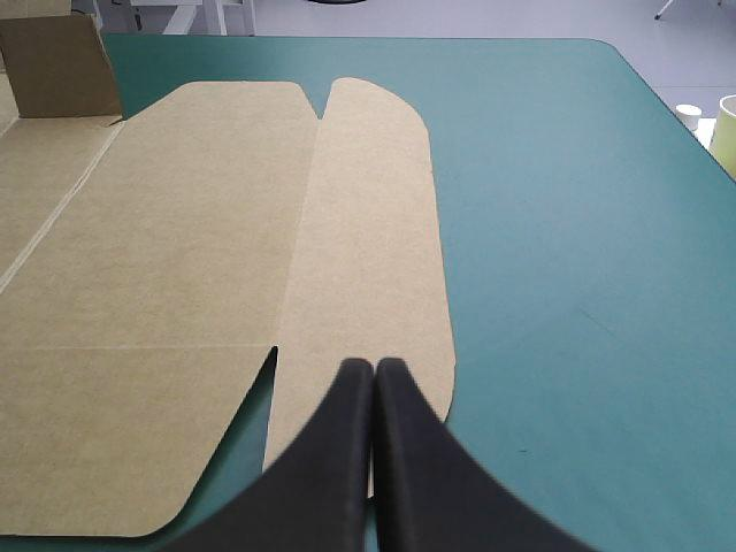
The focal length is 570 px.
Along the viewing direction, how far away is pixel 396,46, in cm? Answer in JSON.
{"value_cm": 68.8}
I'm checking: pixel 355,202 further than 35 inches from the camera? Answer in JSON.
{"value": false}
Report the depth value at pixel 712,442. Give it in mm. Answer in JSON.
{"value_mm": 289}
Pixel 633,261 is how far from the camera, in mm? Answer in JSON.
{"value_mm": 393}
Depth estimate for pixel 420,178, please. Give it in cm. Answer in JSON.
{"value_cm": 46.9}
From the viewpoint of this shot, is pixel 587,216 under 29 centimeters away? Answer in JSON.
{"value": false}
